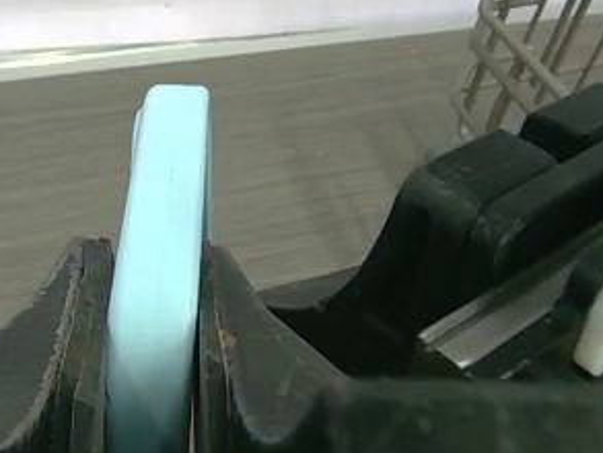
- distance camera the spot at (544, 83)
[centimetres]
- 38.6cm
- Is the spot at (470, 17) nearer than 100cm to the camera or not? Answer yes or no.
- yes
- am i right that the spot at (120, 332) is further from camera than the spot at (439, 38)
Answer yes or no.
- no
- Which one is more distant from the lens: the spot at (60, 297) or the spot at (73, 110)?
- the spot at (73, 110)
- What's the range from the camera to the spot at (182, 429)? [centimetres]
- 10.4cm
- Based on this photo, what's the distance between the spot at (544, 83) and the spot at (470, 17)? [centimetres]
- 31.9cm
- What is the true 3D distance from the spot at (439, 38) to the spot at (182, 429)? [centimetres]
- 59.7cm
